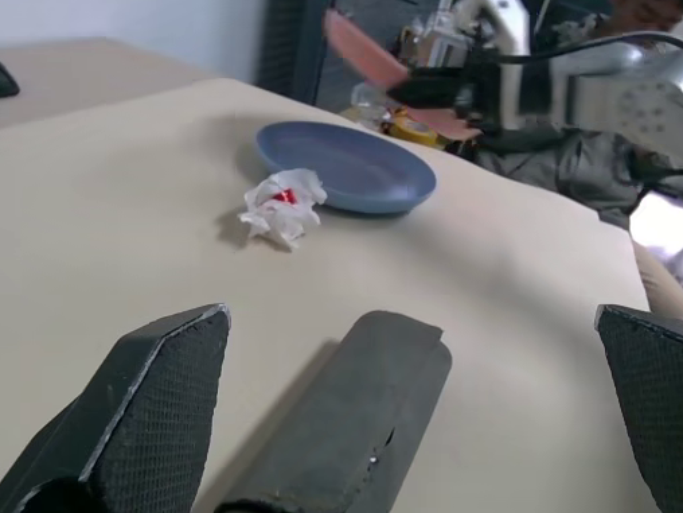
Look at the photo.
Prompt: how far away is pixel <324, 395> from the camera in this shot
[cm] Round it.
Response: around 25 centimetres

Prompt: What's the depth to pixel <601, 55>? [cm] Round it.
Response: around 37 centimetres

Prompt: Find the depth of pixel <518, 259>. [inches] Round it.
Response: around 20 inches

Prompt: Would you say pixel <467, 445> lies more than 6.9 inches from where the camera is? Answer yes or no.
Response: yes

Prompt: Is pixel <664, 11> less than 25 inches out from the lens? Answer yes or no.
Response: no

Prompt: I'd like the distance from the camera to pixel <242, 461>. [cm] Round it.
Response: around 24 centimetres

